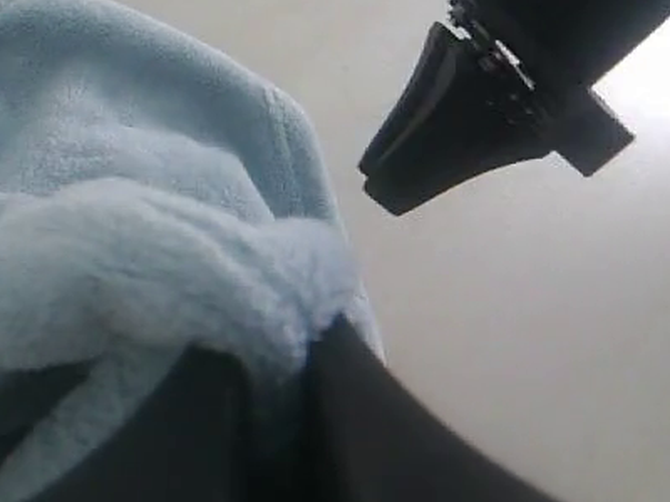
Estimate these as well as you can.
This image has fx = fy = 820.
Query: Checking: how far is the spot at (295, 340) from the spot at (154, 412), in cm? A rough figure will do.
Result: Around 2 centimeters, point to point.
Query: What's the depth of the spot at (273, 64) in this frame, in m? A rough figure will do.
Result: Roughly 0.43 meters.
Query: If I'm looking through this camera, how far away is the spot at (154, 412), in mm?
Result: About 83 millimeters.
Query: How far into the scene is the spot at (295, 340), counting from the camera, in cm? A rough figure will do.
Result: Somewhere near 10 centimeters.
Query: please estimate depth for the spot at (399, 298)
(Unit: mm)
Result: Somewhere near 412 millimeters.
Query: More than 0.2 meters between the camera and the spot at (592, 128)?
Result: Yes
